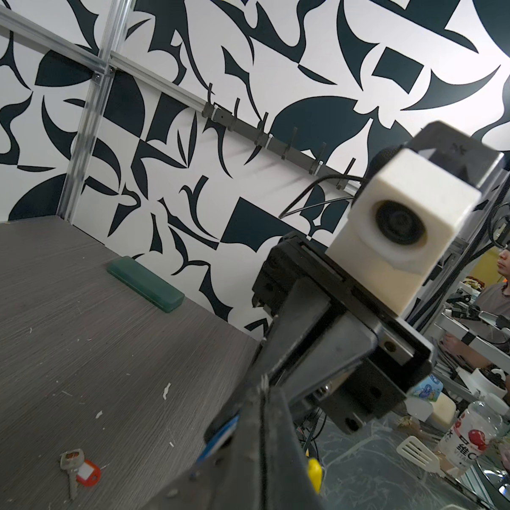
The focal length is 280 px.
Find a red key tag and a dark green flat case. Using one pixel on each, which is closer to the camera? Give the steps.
Red key tag: at (86, 471), depth ≈ 35.5 cm
Dark green flat case: at (146, 284), depth ≈ 70.0 cm
Compare the depths: 35.5 < 70.0
Answer: red key tag
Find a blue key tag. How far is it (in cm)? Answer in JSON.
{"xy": [217, 437], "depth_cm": 10.4}
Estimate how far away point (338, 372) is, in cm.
12.4
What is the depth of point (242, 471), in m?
0.06
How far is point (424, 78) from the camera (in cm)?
64.6
